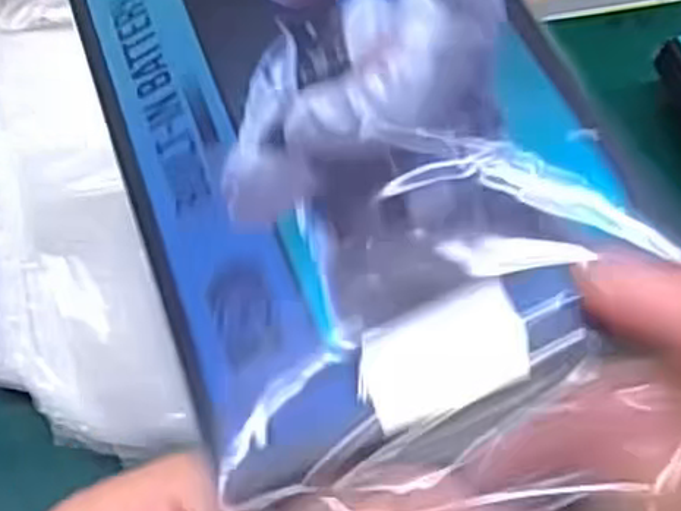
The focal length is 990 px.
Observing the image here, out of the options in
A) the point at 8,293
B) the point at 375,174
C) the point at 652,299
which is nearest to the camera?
the point at 652,299

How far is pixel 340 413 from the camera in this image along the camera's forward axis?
189 mm

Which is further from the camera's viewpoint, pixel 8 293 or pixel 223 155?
pixel 8 293

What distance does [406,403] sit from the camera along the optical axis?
18.5 centimetres

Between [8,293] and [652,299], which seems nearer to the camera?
[652,299]

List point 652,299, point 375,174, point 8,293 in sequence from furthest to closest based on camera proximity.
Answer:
point 8,293 → point 375,174 → point 652,299

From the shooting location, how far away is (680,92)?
430mm

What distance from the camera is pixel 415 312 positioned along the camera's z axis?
7.51 inches

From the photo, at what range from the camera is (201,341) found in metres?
0.202

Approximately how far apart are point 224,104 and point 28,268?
0.557 feet

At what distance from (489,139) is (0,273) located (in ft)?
0.742

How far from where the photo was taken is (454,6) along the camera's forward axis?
0.218 metres

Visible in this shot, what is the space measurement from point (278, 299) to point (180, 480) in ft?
0.140

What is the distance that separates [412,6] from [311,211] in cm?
5.2

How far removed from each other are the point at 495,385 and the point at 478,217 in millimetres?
33

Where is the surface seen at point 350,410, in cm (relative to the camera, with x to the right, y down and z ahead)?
(0.1, 2.9, 18.9)

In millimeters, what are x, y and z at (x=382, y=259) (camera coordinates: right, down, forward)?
(8, 1, 197)

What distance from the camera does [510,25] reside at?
0.211 meters

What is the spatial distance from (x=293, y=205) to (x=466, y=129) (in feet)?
0.125

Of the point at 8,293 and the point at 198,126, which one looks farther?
the point at 8,293

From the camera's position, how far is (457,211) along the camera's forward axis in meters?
0.197

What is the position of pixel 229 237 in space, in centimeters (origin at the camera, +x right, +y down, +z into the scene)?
(-2.4, -0.4, 21.1)

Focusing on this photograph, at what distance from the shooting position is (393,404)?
186mm
